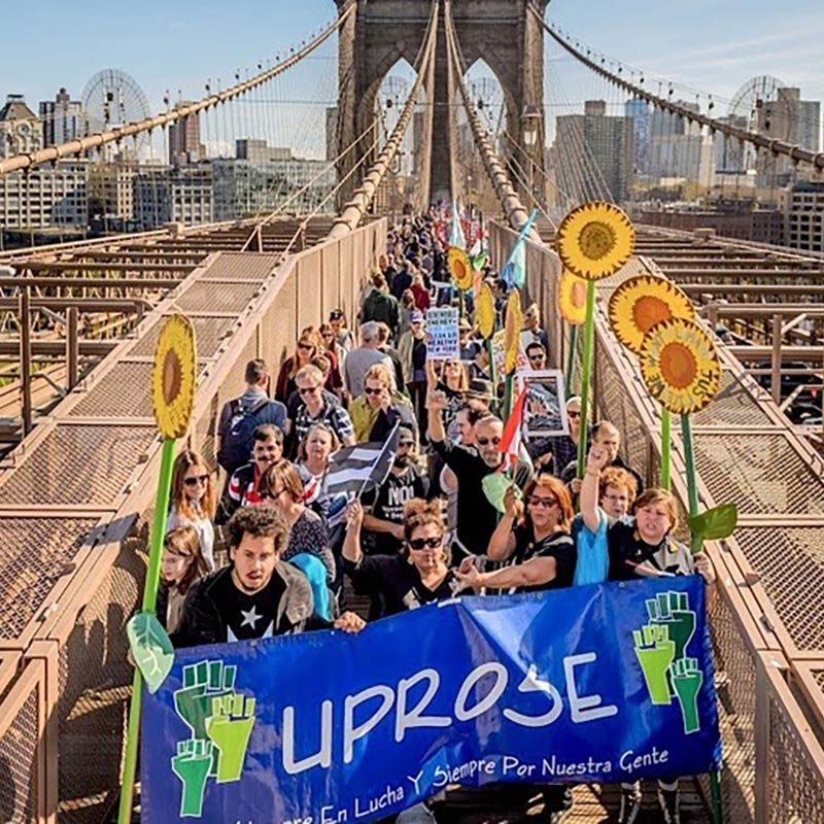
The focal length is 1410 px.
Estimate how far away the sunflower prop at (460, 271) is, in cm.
1259.4
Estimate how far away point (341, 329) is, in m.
11.023
